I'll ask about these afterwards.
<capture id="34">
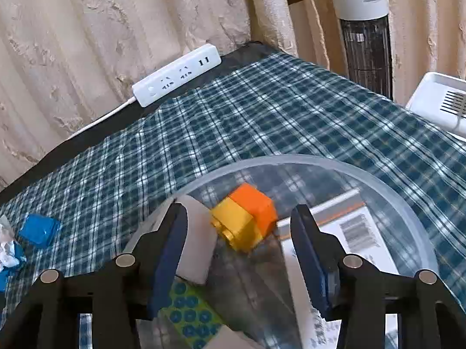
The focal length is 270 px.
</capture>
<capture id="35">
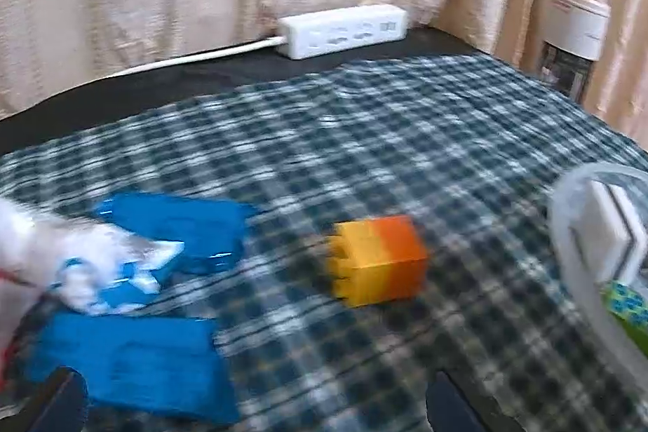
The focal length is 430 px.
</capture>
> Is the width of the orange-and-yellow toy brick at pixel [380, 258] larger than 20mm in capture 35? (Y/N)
Y
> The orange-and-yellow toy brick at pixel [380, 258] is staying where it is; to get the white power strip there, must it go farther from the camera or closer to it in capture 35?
closer
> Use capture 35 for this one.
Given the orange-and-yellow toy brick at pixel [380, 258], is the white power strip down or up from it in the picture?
up
